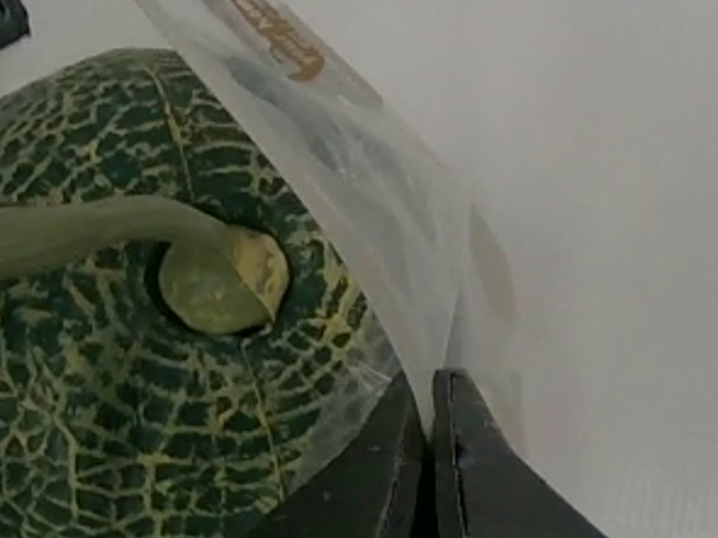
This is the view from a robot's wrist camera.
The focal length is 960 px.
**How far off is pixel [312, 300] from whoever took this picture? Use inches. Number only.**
6.7

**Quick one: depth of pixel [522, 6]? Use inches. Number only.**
14.5

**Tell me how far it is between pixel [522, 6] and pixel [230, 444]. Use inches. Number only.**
10.1

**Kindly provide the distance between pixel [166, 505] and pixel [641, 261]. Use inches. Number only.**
8.7

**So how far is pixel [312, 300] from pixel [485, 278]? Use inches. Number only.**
6.6

